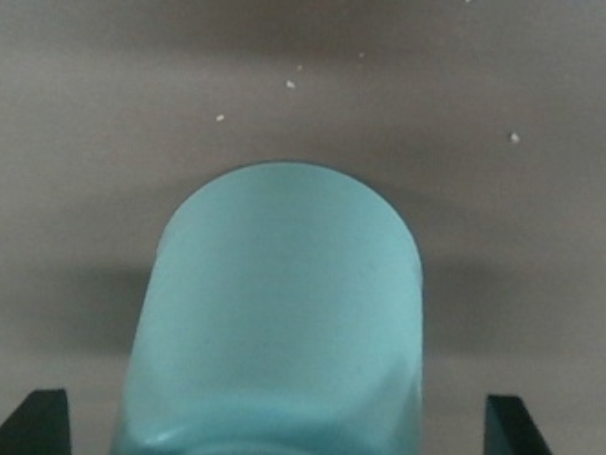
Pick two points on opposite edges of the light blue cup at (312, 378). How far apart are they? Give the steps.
Physical span ~ 5.9 cm
Edge pixels: (127, 373), (418, 381)
Span in the image = sqrt((418 - 127)**2 + (381 - 373)**2) = 291 px
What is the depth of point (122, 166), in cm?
18.7
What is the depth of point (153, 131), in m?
0.18
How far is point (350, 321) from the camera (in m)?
0.14
